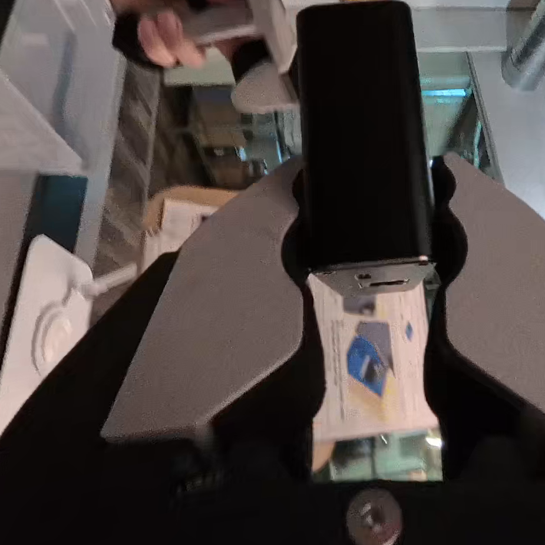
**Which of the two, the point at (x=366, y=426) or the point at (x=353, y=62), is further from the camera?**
the point at (x=366, y=426)

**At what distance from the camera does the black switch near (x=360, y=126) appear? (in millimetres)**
99 millimeters

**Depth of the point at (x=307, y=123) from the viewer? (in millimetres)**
103 millimeters

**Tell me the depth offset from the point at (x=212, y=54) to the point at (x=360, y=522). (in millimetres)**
-3501 millimeters

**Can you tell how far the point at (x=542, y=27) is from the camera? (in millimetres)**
2642 millimeters

